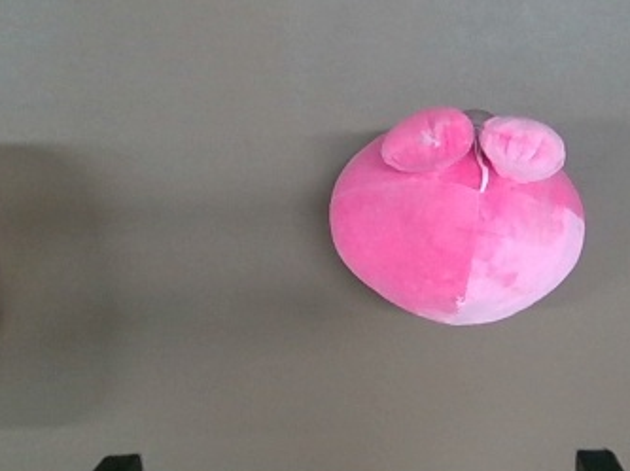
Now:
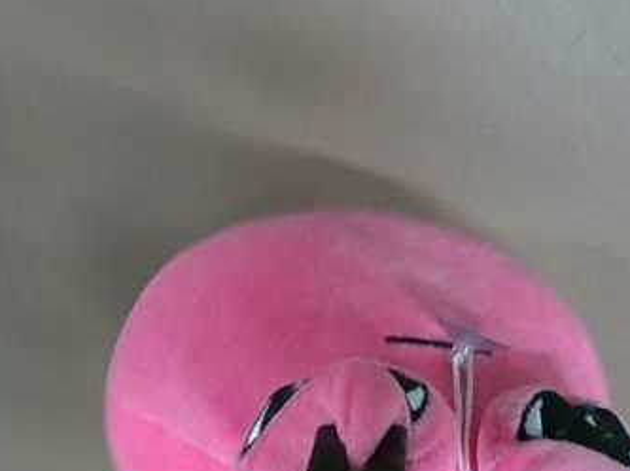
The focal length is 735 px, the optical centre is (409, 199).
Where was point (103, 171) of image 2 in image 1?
[228, 191]
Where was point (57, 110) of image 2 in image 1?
[190, 164]
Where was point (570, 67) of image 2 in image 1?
[475, 20]
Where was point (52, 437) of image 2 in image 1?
[251, 380]
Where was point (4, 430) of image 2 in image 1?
[220, 387]
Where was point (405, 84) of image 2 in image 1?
[385, 68]
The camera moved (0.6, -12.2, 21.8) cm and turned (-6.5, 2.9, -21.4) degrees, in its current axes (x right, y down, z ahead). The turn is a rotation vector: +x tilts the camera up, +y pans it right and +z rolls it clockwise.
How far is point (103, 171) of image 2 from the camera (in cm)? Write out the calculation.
Same point in image 1: (228, 191)
Lens distortion: small
Corrected for the turn = (228, 191) rotated by (6.5, -2.9, 21.4) degrees = (218, 34)
Disparity in y = 34 - 171 = -137 px
Pixels from centre = 34 - 199 = -165 px
Depth = (focal length * move down - pixels from centre * move ahead) / disparity = (735 * (-12.2) - (-165) * 21.8) / (-137) = (-8967 - (-3597)) / (-137) = -5370 / (-137) = 39.2 cm
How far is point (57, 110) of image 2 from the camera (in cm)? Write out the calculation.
Same point in image 1: (190, 164)
Lens distortion: small
Corrected for the turn = (190, 164) rotated by (6.5, -2.9, 21.4) degrees = (190, -7)
Disparity in x = 190 - 57 = 133 px
Pixels from centre = 190 - 409 = -219 px
Depth = (focal length * move right - pixels from centre * move ahead) / disparity = (735 * 0.6 - (-219) * 21.8) / 133 = (441 - (-4774.2)) / 133 = 5215.2 / 133 = 39.2 cm
